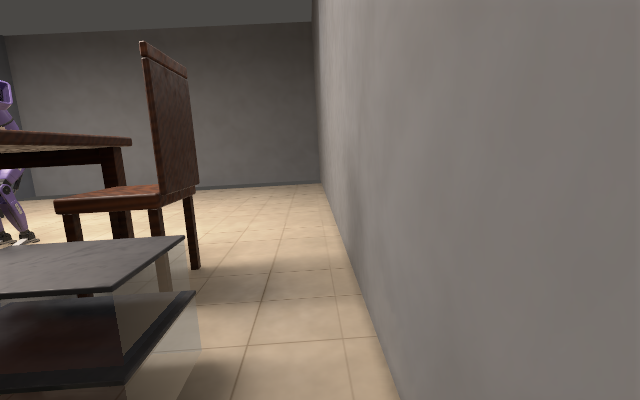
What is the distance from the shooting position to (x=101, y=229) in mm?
3017

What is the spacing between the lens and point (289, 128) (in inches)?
250.20

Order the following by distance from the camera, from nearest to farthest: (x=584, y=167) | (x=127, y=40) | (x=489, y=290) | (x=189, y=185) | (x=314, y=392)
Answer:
(x=584, y=167), (x=489, y=290), (x=314, y=392), (x=189, y=185), (x=127, y=40)

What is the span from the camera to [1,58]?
5842mm

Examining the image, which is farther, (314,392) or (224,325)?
(224,325)

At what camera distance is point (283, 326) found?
3.896 feet

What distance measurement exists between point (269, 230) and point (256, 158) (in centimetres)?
404.6

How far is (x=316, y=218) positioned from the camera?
2.970 metres

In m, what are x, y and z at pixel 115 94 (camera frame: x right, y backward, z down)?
(-3.916, -6.141, -2.020)

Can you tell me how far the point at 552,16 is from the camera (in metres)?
0.248

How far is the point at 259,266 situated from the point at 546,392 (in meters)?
1.644

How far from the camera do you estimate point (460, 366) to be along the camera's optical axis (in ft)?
1.480

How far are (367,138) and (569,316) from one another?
0.856 meters

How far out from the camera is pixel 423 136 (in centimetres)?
54.1

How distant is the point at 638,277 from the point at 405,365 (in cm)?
64.9

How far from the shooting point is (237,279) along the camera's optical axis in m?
1.650

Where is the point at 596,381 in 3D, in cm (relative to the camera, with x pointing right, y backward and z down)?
(19.7, -22.8, 12.9)

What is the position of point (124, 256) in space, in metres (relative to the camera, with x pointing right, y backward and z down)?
(-0.507, -0.832, 0.147)

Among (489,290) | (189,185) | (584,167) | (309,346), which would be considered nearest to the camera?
(584,167)

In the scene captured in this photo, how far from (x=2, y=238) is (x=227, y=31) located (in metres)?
4.965

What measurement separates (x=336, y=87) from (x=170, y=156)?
107.7 centimetres

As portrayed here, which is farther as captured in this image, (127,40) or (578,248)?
(127,40)

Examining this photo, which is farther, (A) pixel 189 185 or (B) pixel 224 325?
(A) pixel 189 185
